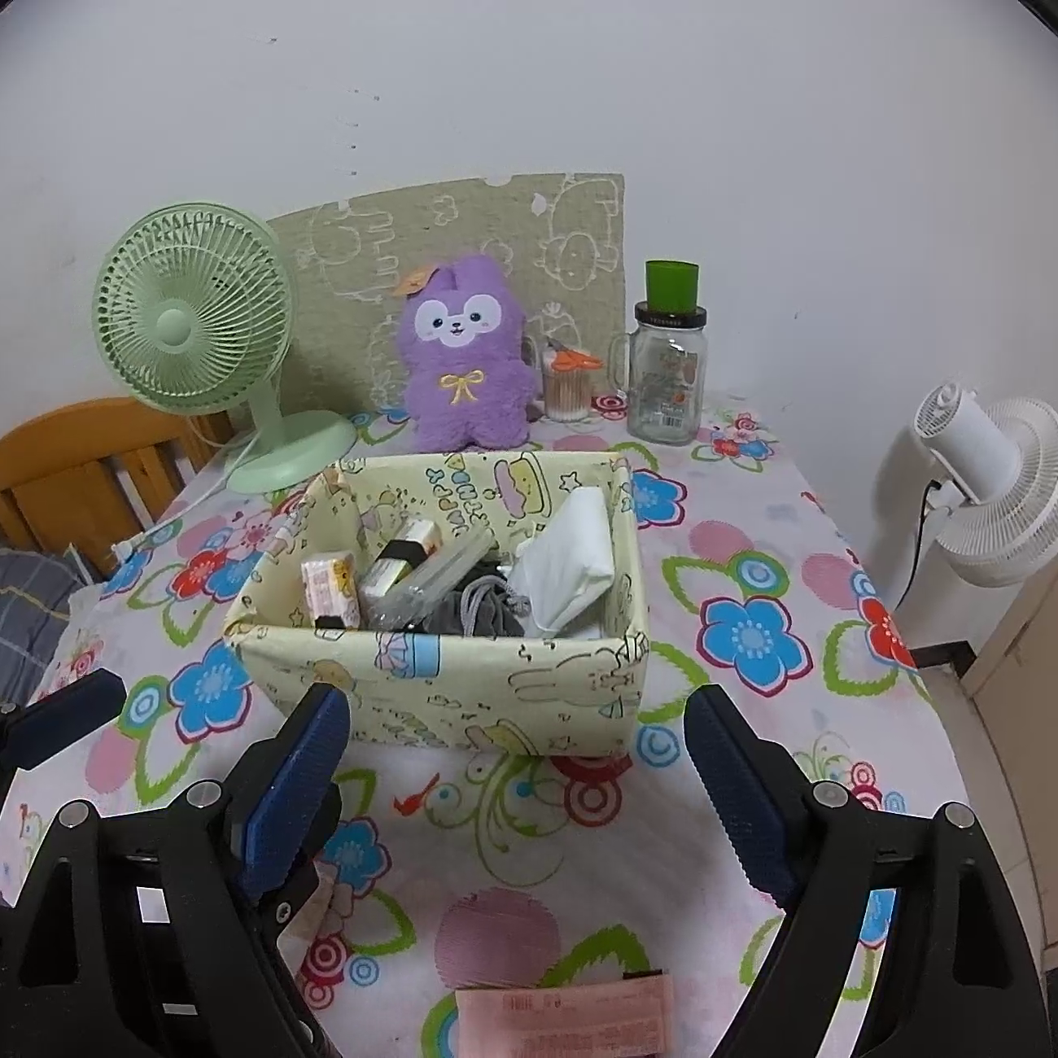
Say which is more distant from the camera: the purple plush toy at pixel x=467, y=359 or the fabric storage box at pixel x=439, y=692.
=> the purple plush toy
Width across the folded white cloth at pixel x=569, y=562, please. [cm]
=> 7.3 cm
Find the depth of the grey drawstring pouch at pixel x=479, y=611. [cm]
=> 25.4 cm
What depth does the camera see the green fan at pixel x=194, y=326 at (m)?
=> 0.331 m
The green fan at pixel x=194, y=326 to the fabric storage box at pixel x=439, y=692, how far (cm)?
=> 37.2 cm
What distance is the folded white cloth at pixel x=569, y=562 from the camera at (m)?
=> 0.251 m
